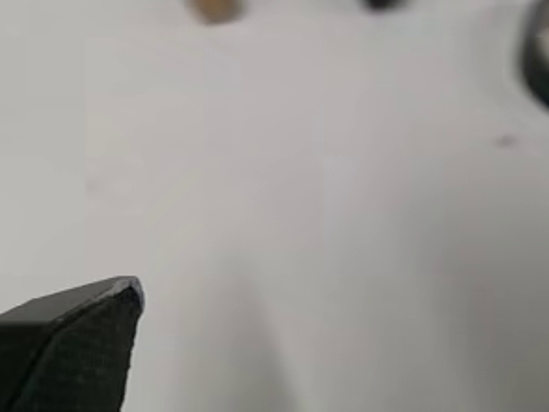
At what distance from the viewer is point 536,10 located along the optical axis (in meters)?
0.200

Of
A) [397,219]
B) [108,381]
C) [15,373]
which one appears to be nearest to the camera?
[15,373]

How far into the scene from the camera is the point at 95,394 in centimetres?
8.4

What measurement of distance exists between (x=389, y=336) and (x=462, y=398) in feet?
0.066

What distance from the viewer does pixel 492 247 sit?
171 mm

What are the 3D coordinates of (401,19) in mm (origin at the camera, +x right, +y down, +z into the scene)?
(36, -52, 208)

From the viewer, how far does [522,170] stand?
182mm

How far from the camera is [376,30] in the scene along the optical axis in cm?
20.5

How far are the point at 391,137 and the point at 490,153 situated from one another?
0.026 m

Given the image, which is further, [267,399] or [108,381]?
[267,399]

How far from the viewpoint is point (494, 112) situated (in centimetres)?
19.2

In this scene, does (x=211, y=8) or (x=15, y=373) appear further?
(x=211, y=8)

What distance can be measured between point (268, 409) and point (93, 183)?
0.068 metres

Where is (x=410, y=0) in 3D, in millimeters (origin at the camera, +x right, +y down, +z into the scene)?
(39, -59, 212)

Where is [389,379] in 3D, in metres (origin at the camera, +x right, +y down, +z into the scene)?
(0.025, 0.037, 0.154)

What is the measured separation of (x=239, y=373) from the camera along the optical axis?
0.154 m

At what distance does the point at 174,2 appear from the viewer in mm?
208

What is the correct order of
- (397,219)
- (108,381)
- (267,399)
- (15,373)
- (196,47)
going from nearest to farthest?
1. (15,373)
2. (108,381)
3. (267,399)
4. (397,219)
5. (196,47)

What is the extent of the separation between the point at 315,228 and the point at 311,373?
0.116 feet

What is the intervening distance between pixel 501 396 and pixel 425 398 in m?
0.016

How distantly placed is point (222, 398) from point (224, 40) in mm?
98

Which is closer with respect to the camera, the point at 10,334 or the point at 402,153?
the point at 10,334

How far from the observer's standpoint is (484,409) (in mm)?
150
